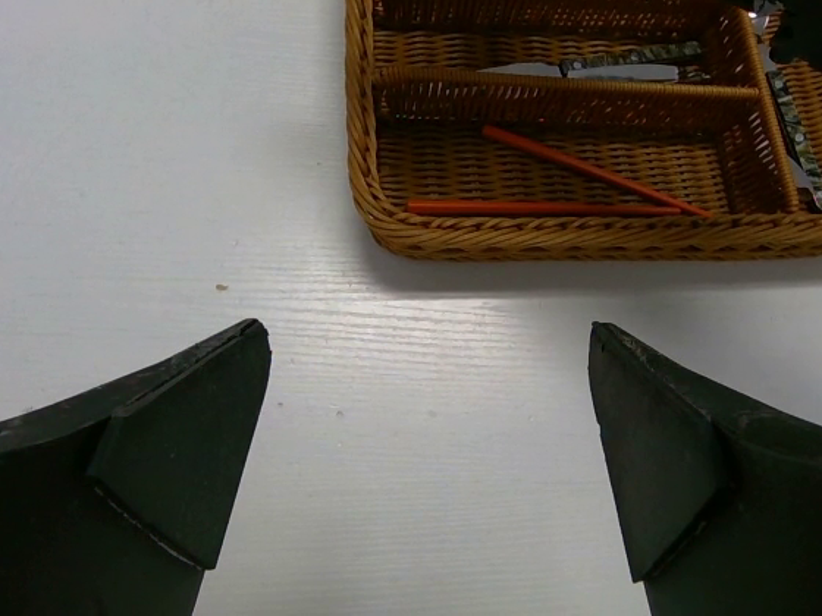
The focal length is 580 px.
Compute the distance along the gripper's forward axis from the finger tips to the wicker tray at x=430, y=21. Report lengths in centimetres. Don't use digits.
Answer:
thirty-two centimetres
